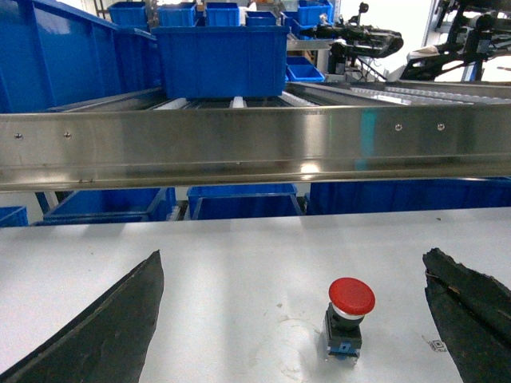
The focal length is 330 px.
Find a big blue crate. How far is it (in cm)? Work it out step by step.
Location: (208, 61)
Edges: (162, 62), (284, 62)
Apparent size = 284 − 162 = 122 px
Actual size ≈ 30.3 cm
Depth = focal length × actual size / apparent size = 330 × 30.3 / 122 = 82.0 cm
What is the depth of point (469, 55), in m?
1.295
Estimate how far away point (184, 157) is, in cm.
39.7
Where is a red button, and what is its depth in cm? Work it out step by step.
Location: (352, 295)
Edges: (329, 296), (374, 296)
Apparent size = 374 − 329 = 45 px
Actual size ≈ 3.7 cm
Depth = focal length × actual size / apparent size = 330 × 3.7 / 45 = 27.1 cm
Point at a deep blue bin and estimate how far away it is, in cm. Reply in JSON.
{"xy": [283, 203], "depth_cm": 112.8}
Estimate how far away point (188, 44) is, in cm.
77.9
